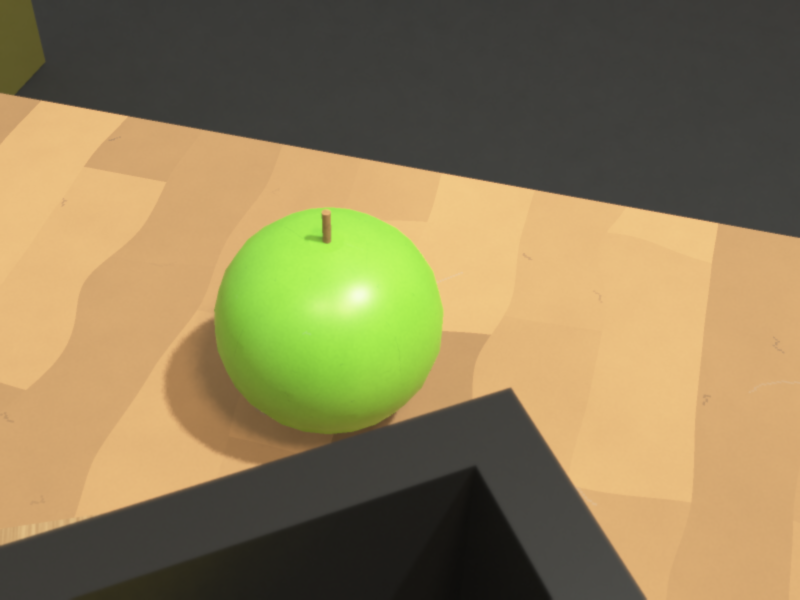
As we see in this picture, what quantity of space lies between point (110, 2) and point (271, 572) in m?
1.700

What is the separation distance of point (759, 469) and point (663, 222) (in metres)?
0.113

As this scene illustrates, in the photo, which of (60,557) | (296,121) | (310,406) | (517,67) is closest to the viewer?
(60,557)

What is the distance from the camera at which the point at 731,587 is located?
0.962ft

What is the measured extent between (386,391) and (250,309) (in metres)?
0.043

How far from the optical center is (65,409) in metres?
0.332

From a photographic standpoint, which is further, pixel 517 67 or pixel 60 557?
pixel 517 67

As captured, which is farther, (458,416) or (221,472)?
(221,472)

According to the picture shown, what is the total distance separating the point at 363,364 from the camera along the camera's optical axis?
0.951 feet

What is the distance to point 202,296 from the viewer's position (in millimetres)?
369

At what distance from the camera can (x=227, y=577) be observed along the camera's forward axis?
0.164 meters

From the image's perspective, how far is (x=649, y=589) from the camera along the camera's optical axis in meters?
0.292

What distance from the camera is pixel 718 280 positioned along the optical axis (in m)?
0.380

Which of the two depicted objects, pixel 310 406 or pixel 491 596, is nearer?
pixel 491 596

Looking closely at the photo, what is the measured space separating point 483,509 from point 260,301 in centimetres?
13.3

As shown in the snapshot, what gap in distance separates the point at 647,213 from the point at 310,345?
17.2 cm

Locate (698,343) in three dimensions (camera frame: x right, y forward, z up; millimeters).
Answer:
(98, 358, -14)

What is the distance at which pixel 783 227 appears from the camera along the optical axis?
1367 mm

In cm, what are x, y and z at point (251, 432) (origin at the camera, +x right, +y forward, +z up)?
(-4.5, 32.7, -4.0)

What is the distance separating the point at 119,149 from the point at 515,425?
0.959ft

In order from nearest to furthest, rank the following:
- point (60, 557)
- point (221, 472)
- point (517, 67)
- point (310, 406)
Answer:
point (60, 557)
point (310, 406)
point (221, 472)
point (517, 67)

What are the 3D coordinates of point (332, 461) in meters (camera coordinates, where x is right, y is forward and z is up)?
(-0.011, 0.171, -0.025)

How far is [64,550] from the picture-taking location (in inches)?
6.22
